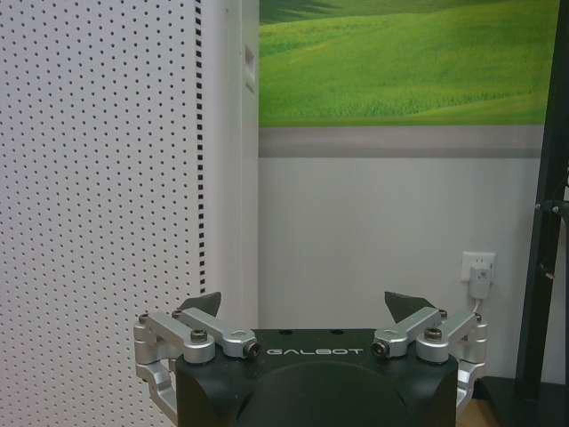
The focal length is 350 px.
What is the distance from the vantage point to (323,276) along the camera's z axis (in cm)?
104.1

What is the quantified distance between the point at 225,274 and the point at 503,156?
80.7cm

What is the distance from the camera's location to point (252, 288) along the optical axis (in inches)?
29.57

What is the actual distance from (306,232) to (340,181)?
0.579ft

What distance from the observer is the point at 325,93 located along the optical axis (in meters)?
0.963

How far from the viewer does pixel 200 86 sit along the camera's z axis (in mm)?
487

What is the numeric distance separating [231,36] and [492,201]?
2.601ft

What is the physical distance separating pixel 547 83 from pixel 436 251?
1.659ft

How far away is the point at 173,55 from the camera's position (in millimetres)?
471

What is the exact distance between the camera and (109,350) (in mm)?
549

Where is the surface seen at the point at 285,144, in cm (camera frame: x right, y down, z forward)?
(-0.4, -21.5, 100.0)

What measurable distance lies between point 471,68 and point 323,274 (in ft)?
2.237

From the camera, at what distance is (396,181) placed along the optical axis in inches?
38.15

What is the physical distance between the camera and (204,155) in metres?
0.494

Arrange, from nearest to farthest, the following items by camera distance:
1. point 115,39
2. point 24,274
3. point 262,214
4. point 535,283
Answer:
point 115,39, point 24,274, point 535,283, point 262,214

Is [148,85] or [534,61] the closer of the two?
[148,85]

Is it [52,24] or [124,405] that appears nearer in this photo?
[52,24]

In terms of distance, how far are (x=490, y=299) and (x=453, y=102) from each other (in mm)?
551

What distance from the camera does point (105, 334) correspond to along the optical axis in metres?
0.546

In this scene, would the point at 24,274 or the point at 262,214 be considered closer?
the point at 24,274

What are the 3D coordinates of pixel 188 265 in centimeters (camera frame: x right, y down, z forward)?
(-14.4, 6.7, 51.0)

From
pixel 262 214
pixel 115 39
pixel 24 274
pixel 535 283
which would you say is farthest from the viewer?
pixel 262 214

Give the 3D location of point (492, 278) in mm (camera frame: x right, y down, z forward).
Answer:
(571, 164, 966)
